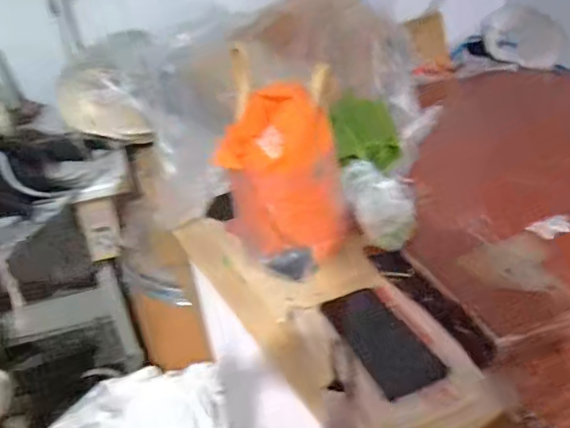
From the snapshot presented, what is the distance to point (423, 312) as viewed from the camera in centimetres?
63.0

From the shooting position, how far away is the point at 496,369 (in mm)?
557

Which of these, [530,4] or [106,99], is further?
[530,4]

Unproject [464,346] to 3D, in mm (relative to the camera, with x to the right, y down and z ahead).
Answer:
(194, 143, 578)

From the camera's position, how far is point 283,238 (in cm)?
71.7

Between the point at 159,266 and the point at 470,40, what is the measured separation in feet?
3.54

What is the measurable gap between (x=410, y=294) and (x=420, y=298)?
14 millimetres

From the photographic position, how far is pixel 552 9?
1.31 m

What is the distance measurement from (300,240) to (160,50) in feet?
2.08

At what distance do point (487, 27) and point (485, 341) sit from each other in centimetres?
112.8

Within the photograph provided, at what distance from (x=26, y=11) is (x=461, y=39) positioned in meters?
1.12

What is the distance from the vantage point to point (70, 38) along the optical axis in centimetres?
127.7

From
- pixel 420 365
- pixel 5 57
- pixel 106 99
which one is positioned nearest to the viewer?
pixel 420 365

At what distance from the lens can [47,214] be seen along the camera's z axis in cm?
88.7

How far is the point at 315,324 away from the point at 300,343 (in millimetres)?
31

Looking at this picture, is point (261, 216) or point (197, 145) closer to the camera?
point (261, 216)

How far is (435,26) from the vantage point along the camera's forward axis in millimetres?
1357

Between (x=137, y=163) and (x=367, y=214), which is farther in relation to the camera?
(x=137, y=163)

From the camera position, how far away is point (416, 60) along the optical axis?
134.8 cm

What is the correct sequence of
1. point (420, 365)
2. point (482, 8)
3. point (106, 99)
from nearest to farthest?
point (420, 365), point (106, 99), point (482, 8)

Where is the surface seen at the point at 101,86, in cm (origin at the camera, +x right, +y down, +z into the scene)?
(-35.7, -24.8, 104.3)

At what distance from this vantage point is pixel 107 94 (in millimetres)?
1040

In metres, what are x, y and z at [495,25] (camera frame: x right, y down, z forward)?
(0.558, -0.500, 1.421)
